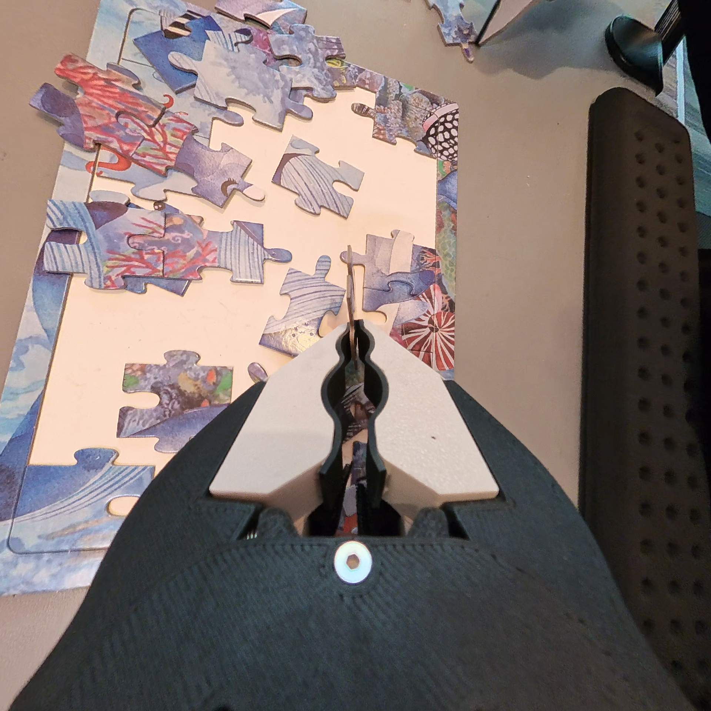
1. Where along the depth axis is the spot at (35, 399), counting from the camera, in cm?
12.9 centimetres or so.
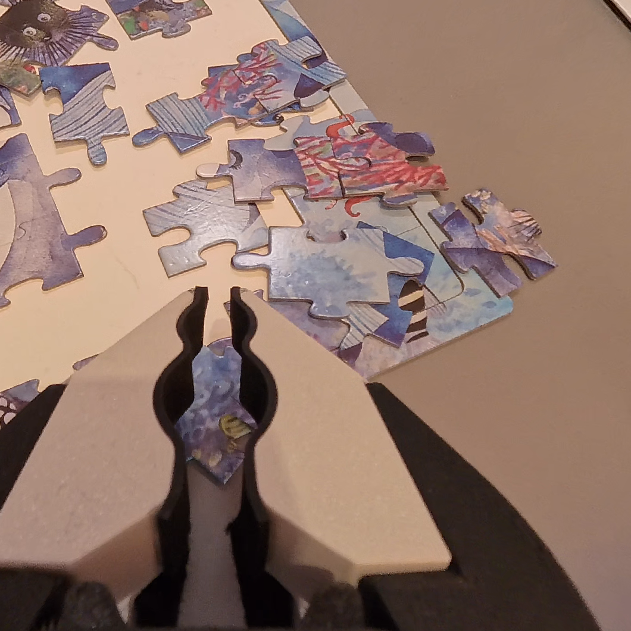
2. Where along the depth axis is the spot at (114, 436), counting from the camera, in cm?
7.6 centimetres or so.
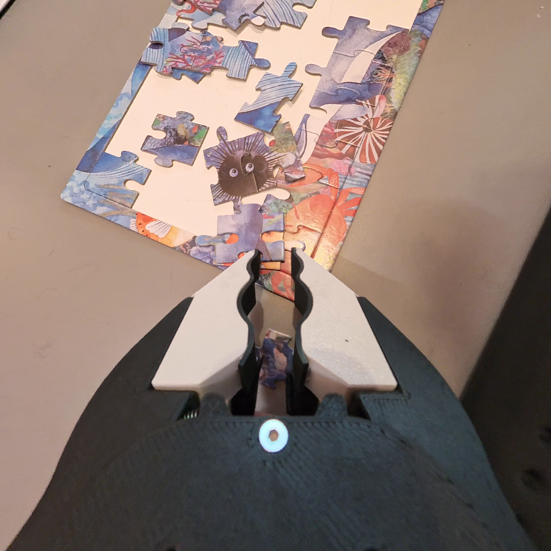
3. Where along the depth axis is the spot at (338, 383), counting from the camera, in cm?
6.3 centimetres or so.
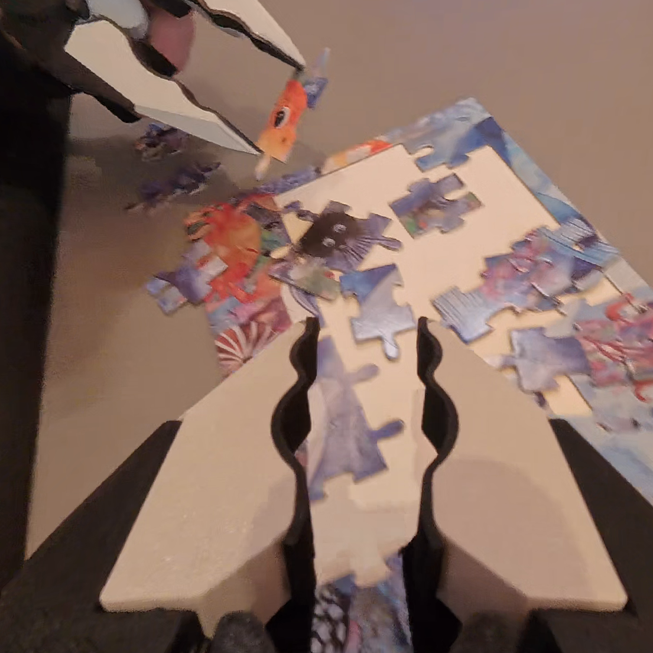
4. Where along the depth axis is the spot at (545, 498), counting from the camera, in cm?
7.2 centimetres or so.
